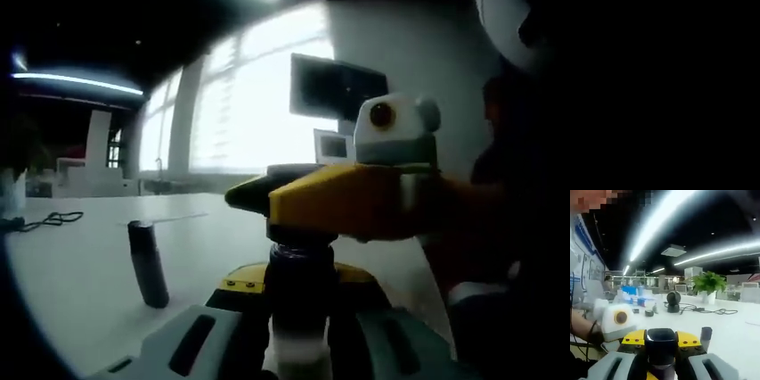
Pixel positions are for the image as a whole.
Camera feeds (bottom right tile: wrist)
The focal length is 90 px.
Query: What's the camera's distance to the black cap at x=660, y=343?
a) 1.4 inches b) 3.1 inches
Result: b)
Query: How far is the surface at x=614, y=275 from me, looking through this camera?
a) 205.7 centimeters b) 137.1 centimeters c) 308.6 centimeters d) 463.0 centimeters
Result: d)
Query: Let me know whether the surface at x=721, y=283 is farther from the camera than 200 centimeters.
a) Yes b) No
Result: b)
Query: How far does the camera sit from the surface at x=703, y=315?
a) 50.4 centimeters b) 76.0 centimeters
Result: a)
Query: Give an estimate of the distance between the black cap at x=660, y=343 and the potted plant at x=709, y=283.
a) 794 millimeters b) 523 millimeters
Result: a)
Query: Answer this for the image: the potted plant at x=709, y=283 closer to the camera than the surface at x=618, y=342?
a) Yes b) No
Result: b)
